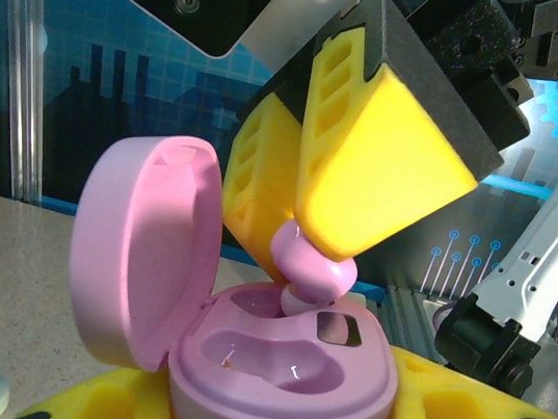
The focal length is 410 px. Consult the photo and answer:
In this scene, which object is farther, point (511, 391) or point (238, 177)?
point (511, 391)

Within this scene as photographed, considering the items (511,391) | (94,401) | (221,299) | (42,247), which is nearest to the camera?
(94,401)

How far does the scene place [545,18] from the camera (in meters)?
0.19

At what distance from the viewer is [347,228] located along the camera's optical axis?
8.3cm

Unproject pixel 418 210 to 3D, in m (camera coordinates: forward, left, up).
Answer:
(0.086, -0.029, 0.000)

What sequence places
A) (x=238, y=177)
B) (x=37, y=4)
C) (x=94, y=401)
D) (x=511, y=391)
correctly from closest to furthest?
(x=94, y=401)
(x=238, y=177)
(x=511, y=391)
(x=37, y=4)

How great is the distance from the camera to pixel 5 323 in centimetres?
45.0

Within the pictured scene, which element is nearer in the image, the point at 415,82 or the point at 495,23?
the point at 415,82

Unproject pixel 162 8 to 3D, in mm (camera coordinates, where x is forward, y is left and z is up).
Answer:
(137, 39, 67)

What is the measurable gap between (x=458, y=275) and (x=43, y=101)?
2.714 feet

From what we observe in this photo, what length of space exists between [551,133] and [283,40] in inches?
25.55

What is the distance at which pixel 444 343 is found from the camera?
410 millimetres

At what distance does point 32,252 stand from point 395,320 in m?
0.57

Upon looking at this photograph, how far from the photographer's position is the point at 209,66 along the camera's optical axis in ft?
2.26

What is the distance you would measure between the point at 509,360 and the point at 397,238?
35.8 centimetres

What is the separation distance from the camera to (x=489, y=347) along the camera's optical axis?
37.4 cm

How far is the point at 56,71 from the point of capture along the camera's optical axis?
0.73m

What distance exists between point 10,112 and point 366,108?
84.0 cm

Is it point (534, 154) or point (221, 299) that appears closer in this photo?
point (221, 299)

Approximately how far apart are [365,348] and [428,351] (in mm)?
564

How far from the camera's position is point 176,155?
0.08m

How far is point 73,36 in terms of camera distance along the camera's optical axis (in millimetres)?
709

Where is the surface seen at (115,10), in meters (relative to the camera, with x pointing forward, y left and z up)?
(0.686, 0.275, 0.334)
